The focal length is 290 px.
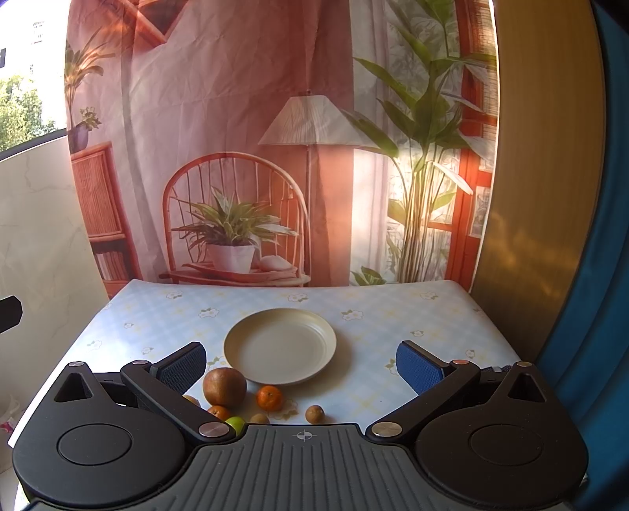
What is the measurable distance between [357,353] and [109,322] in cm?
56.1

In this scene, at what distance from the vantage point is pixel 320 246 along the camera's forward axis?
777 mm

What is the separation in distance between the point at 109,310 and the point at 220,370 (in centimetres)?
43.9

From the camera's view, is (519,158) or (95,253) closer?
(519,158)

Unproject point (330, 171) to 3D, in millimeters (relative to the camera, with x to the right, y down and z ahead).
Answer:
(68, -247, 672)

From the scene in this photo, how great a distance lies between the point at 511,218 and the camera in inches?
25.03

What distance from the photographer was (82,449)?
0.04 m

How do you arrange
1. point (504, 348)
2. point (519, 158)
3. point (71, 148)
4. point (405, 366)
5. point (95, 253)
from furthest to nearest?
point (95, 253) → point (71, 148) → point (519, 158) → point (504, 348) → point (405, 366)

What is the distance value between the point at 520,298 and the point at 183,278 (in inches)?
40.02

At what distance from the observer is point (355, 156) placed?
2.132ft

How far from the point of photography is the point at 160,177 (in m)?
0.69

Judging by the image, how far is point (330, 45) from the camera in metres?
0.51

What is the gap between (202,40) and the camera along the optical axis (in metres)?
0.51

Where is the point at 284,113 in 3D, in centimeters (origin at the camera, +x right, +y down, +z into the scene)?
(-4.1, -37.0, 60.3)

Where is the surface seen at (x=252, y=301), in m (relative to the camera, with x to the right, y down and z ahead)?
(-0.110, 0.060, 0.659)

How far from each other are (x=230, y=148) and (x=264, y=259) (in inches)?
12.11

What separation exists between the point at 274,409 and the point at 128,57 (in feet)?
2.89

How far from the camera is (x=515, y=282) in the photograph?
0.68 m

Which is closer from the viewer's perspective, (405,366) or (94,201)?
(405,366)

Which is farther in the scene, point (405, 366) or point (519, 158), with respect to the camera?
point (519, 158)

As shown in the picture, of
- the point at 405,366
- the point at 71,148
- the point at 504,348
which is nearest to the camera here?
the point at 405,366

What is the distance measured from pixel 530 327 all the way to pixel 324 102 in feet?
2.79

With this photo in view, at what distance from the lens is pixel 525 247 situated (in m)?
0.63
